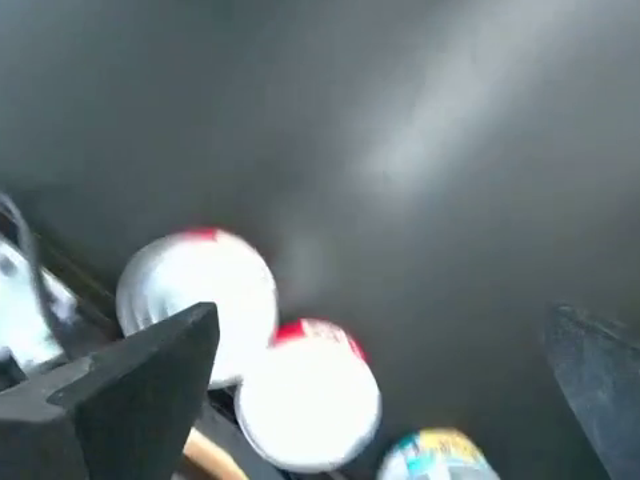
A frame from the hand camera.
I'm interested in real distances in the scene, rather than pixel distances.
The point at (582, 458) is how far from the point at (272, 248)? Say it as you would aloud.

Twelve inches.

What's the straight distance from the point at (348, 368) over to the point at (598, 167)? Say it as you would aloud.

Eight inches.

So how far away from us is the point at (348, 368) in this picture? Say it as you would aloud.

Ten inches.

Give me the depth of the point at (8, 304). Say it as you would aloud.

Nine inches.

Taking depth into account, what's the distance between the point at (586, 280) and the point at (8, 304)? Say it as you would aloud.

Fourteen inches.

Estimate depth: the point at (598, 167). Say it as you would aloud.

Eleven inches.

